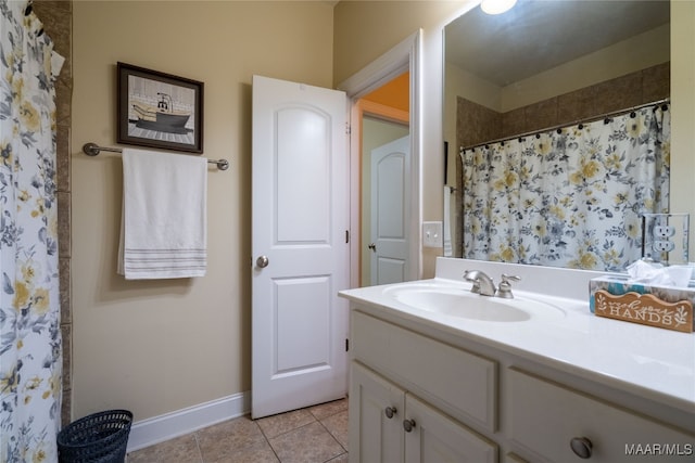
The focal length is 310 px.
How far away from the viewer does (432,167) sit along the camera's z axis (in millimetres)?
1398

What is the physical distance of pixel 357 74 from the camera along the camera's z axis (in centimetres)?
183

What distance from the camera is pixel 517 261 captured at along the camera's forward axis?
112cm

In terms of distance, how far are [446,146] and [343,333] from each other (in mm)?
1267

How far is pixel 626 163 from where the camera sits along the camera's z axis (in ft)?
2.95

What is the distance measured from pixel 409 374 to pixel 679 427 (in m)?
0.50

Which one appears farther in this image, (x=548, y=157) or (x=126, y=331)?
(x=126, y=331)

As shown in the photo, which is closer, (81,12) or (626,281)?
(626,281)

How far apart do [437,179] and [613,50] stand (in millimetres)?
678

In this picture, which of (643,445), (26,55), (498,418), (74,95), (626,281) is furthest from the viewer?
(74,95)

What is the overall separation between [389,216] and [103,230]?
1998mm

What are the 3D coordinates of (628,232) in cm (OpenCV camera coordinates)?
(81, 0, 89)

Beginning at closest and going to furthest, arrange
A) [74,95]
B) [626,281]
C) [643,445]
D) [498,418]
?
[643,445]
[498,418]
[626,281]
[74,95]

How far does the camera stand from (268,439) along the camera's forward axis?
154 centimetres

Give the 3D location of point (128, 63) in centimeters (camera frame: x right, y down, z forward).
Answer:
(-104, -80, 147)

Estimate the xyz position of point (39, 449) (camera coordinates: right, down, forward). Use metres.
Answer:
(-1.00, 0.71, 1.00)

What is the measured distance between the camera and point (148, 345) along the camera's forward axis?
1.53 metres

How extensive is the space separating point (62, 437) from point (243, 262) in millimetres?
1020

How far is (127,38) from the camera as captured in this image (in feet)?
4.83

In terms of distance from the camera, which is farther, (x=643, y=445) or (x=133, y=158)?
(x=133, y=158)

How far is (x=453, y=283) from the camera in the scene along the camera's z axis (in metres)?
1.25

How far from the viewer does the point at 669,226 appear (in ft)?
2.68

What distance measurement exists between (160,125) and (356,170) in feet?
3.65
